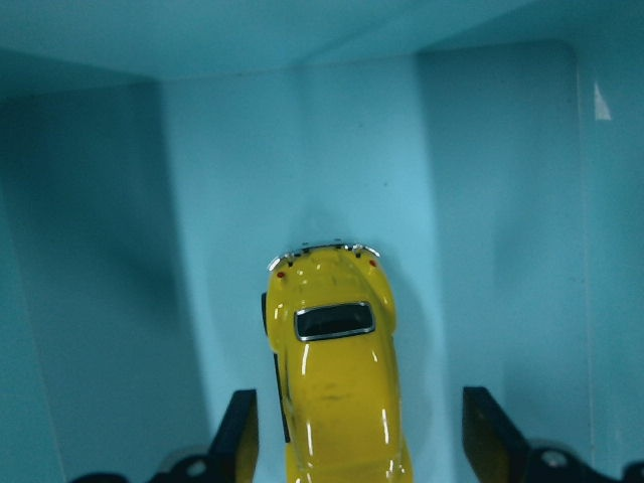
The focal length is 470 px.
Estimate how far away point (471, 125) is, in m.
0.18
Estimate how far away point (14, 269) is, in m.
0.17
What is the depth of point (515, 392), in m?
0.19
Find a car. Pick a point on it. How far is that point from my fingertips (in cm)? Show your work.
Where the fingertips would meet: at (359, 413), depth: about 16.0 cm
Car: at (327, 301), depth: about 15.3 cm
Ahead = object depth - fingertip depth = 15.3 - 16.0 = -0.7 cm
Right of the fingertips: about -1.1 cm
Down from the fingertips: about -3.9 cm
Total distance = sqrt(ahead^2 + right^2 + down^2) = sqrt((-0.7)^2 + (-1.1)^2 + (-3.9)^2) = 4.1 cm
